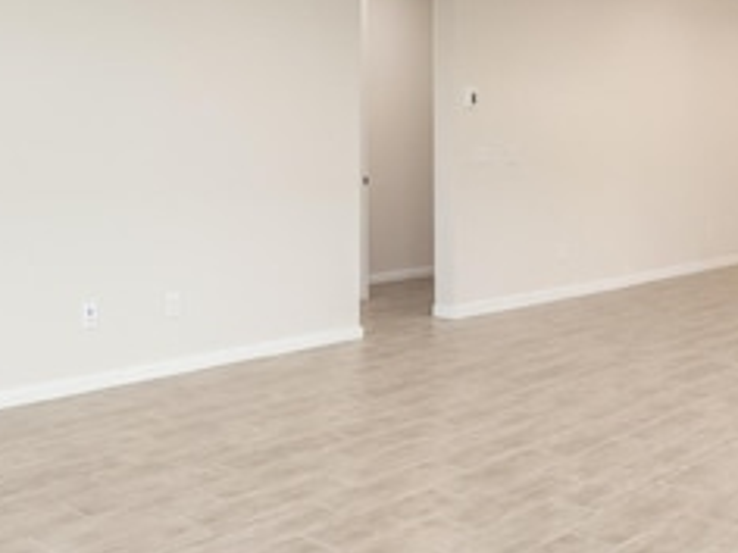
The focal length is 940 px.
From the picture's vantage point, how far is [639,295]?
25.2ft

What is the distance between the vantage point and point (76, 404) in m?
4.51

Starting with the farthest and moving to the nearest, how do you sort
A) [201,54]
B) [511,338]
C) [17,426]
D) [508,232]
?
1. [508,232]
2. [511,338]
3. [201,54]
4. [17,426]

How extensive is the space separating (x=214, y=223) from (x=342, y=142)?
1065mm

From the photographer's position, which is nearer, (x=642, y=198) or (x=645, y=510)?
(x=645, y=510)

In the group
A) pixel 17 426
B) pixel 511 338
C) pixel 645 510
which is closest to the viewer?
pixel 645 510

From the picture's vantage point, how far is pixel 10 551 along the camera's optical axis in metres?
2.92

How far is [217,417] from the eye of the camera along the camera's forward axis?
428cm

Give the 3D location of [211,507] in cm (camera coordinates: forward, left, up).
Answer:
(323, 51, -75)

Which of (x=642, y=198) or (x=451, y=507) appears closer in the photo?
(x=451, y=507)

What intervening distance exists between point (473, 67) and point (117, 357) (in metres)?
3.24

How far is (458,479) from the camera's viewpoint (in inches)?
136

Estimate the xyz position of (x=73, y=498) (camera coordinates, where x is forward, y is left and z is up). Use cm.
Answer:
(334, 100, -74)

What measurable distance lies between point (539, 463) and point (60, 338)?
2380 mm

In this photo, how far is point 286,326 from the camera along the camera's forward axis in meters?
5.60

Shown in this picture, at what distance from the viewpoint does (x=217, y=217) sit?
16.9 feet

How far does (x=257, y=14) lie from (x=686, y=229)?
5.37 meters

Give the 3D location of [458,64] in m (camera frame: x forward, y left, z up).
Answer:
(6.43, -0.63, 1.50)

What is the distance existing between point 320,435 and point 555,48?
173 inches

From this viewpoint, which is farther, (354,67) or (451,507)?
(354,67)

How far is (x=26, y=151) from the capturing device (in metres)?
4.38

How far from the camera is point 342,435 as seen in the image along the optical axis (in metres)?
3.98

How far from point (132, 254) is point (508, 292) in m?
3.17
